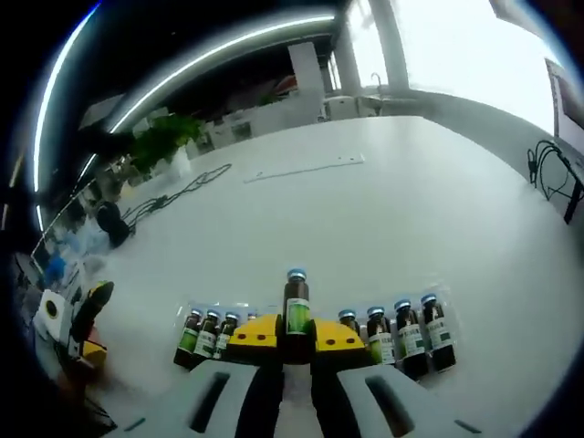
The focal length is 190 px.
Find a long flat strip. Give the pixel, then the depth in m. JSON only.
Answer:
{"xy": [302, 168], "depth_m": 0.440}

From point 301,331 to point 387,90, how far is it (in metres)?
2.587

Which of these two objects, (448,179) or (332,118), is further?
(332,118)

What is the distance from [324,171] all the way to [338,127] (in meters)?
0.449

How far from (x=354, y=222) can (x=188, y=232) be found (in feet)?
1.018

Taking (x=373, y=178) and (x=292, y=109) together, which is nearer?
(x=373, y=178)

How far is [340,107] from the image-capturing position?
2336mm

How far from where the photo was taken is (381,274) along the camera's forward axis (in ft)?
0.600

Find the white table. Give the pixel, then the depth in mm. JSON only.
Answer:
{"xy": [365, 210], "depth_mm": 268}

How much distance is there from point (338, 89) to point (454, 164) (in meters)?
4.789

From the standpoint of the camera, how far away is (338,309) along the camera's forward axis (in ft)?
0.542

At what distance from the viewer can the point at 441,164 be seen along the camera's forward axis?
32.9cm

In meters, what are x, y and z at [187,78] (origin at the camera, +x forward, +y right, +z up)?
(3.098, -2.823, 3.585)

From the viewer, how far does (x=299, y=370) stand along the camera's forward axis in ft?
0.411

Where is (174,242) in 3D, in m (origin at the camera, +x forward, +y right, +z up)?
(0.323, -0.253, -0.036)

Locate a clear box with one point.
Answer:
[449, 360]

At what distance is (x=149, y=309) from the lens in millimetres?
199

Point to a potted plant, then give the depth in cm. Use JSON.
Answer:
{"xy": [162, 141], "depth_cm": 58.8}

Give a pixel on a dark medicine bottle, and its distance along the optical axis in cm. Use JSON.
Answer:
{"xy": [295, 310], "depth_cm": 11.0}

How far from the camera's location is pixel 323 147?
0.535 metres

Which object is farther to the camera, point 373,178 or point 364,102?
point 364,102

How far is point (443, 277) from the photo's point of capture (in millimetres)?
155
